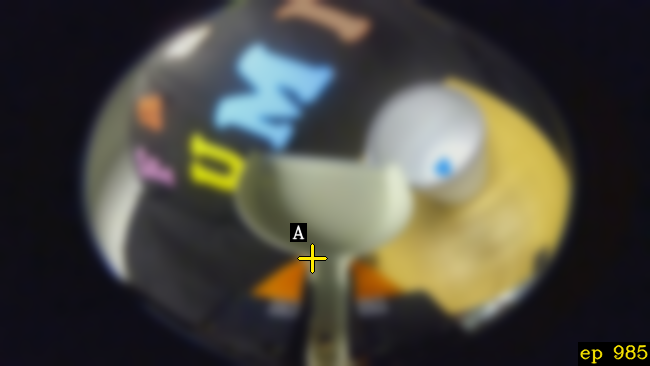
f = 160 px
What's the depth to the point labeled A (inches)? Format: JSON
{"value_in": 4.6}

